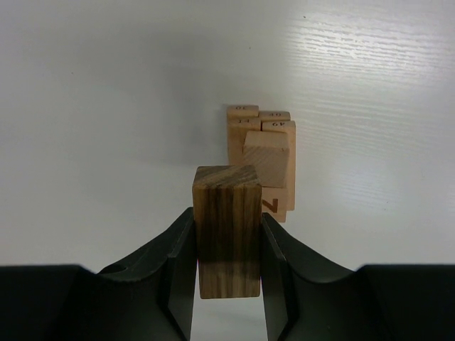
What would you say the width of the tiny light-tan wood cube located at [266, 148] is? No need to be exact.
3 cm.
the depth at the tiny light-tan wood cube located at [266, 148]? No need to be exact.
19 cm.
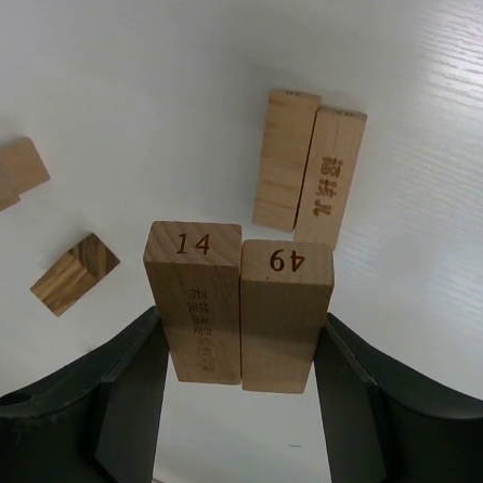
What would you say the width of the tiny cube located at [89, 261] is? No need to be exact.
3 cm.
the depth at the short light-tan wooden block located at [190, 257]? No need to be exact.
11 cm.
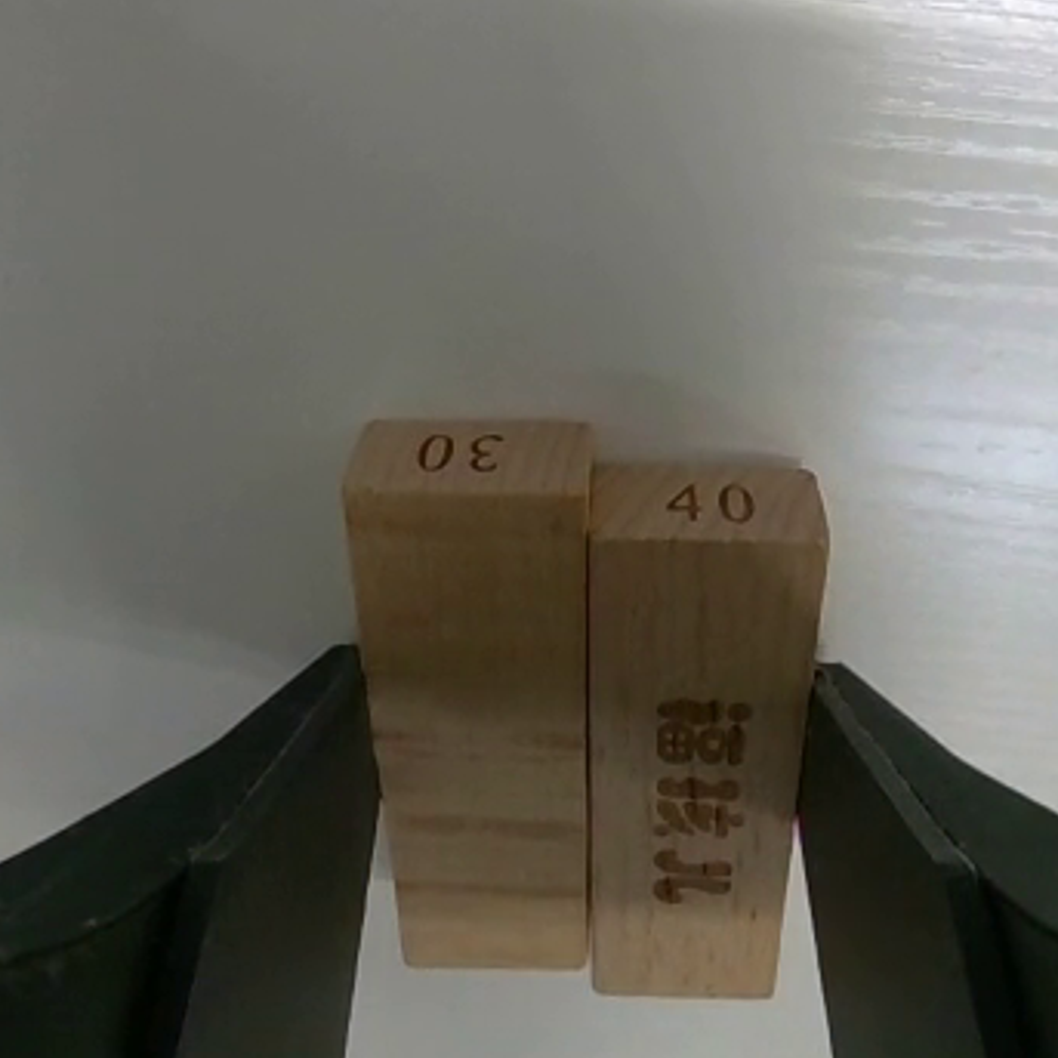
What would you say the width of the numbered cube located at [464, 513] is? No need to be exact.
2 cm.
the depth at the numbered cube located at [464, 513]? No need to be exact.
12 cm.
